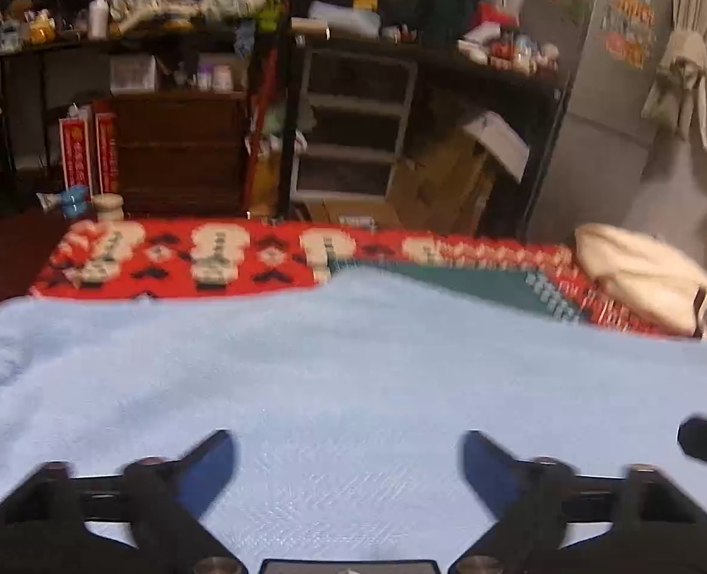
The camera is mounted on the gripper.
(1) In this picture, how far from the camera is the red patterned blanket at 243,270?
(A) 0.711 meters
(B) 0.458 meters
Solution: B
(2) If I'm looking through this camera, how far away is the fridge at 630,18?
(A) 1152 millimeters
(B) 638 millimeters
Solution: A
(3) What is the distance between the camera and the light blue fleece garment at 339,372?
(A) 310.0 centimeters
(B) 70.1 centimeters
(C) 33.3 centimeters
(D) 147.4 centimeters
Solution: C
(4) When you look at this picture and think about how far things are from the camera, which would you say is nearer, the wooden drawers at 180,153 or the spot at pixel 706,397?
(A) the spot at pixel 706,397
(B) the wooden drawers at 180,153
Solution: A
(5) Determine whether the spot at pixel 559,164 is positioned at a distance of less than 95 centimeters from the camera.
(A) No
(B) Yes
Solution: A
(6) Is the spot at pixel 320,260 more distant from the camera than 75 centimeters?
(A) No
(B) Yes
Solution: A
